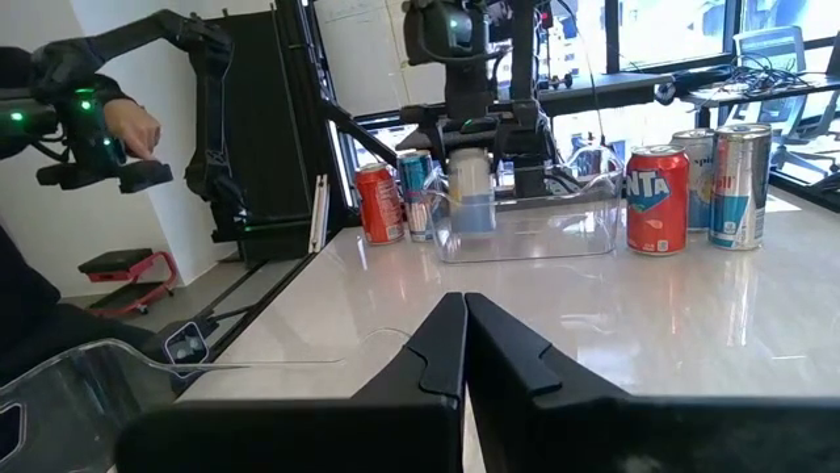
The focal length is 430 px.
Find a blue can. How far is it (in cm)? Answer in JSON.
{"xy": [415, 162], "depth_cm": 65.5}
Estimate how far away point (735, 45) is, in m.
2.84
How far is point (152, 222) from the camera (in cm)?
268.4
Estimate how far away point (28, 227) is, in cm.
271.4
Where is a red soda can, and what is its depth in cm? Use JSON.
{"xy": [658, 166], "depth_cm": 46.6}
